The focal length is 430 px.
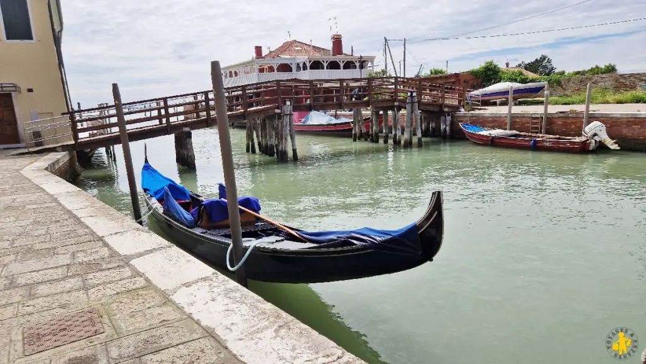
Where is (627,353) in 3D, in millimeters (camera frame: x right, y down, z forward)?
(2440, 1376, 3418)

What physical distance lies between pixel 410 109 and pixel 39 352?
52.3 feet

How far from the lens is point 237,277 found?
158 inches

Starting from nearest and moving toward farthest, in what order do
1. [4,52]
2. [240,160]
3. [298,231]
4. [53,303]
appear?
[53,303], [298,231], [4,52], [240,160]

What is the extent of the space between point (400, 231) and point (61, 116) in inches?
463

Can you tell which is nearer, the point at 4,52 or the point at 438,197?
the point at 438,197

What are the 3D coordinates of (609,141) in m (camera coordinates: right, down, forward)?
(9.06, -1.28, 13.48)

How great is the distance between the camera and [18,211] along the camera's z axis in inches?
197

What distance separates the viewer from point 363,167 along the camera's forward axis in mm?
13195

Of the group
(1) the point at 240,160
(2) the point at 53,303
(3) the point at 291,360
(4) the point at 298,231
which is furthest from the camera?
(1) the point at 240,160

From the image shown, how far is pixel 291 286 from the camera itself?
4.75 m

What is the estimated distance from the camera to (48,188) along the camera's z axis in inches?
252

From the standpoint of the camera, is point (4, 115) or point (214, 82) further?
point (4, 115)

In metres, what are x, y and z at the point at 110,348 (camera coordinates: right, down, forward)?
(-1.05, 0.82, 2.10)

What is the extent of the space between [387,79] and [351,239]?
46.5 ft

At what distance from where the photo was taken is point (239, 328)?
87.3 inches

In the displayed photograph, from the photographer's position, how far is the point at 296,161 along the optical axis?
14805mm

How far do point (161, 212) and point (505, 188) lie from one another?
711 centimetres

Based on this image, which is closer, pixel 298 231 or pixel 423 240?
pixel 423 240

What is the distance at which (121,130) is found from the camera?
273 inches

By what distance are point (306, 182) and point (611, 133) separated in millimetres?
10290

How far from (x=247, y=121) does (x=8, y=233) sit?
12378 mm

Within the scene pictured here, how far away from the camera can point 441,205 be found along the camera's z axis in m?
3.46
